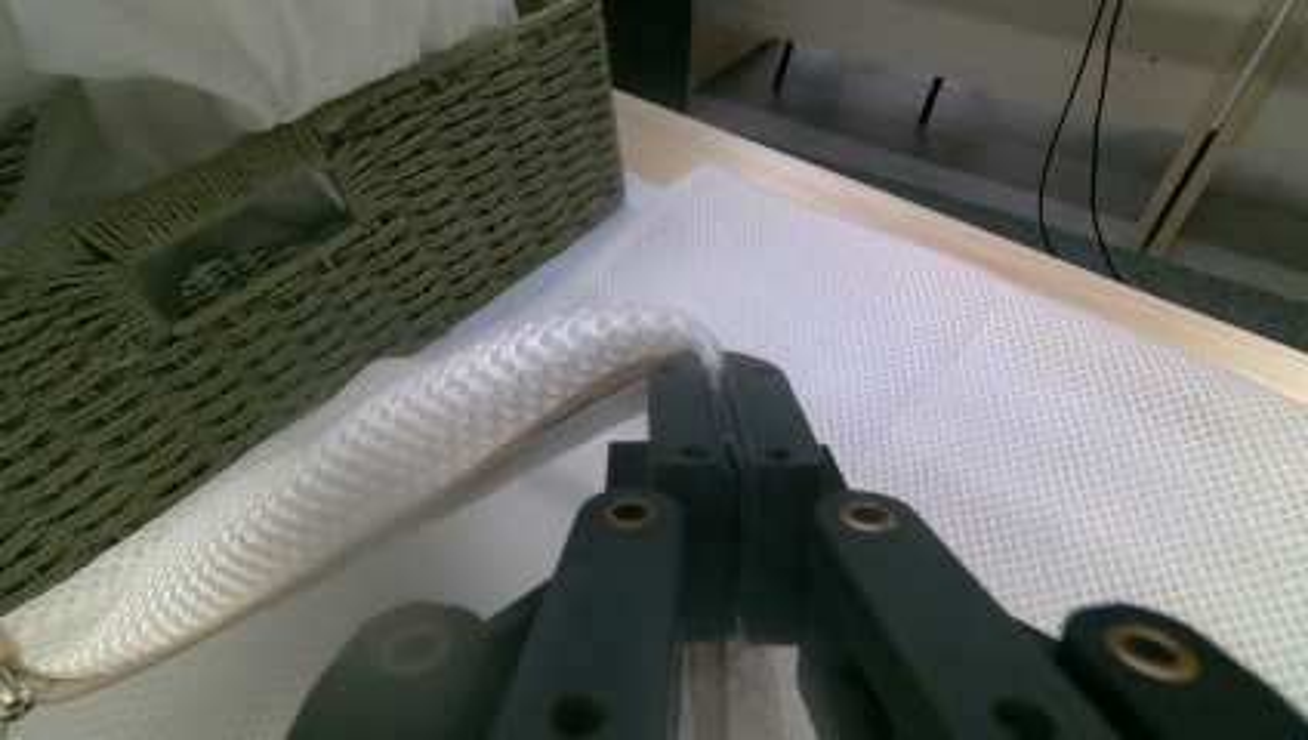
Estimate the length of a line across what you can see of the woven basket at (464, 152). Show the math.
Real size ~ 10.6 cm
Edges: (205, 163), (344, 378)
Apparent size = sqrt((344 - 205)**2 + (378 - 163)**2) = 256 px
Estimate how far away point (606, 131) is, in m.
0.36
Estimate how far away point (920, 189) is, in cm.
152.0
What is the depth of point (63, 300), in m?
0.22
